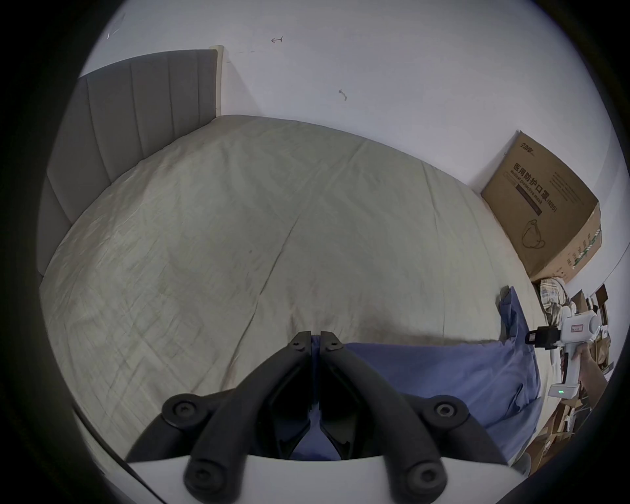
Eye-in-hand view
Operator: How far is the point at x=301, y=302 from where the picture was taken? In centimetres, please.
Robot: ~21.3 cm
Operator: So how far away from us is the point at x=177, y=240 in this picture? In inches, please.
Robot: ~8.8 in
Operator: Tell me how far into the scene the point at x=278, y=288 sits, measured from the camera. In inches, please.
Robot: ~8.5 in
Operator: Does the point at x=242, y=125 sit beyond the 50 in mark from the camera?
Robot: no
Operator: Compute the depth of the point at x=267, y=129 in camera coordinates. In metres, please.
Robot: ~0.565 m
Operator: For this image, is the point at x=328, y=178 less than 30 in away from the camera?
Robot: yes
